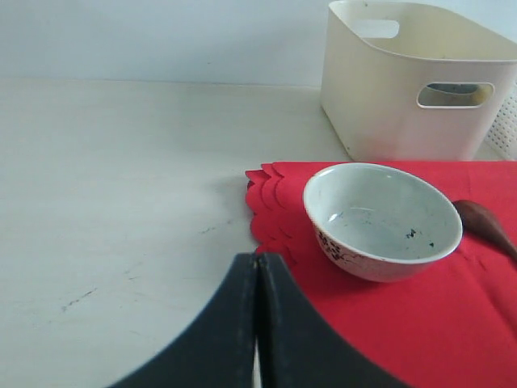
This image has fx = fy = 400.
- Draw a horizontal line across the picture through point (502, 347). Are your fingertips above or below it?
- The fingertips appear above point (502, 347) in the picture.
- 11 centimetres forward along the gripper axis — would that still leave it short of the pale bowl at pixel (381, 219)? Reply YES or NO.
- YES
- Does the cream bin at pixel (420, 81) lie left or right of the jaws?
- Right, that's it.
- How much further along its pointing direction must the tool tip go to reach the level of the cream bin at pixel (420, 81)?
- Estimated 28.6 centimetres.
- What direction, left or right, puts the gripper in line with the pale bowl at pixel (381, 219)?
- Right, that's it.
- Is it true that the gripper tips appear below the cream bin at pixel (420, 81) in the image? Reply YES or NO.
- YES.
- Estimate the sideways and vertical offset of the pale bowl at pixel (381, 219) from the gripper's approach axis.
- It's 10.9 centimetres to the right and 9.0 centimetres down in the gripper's frame.
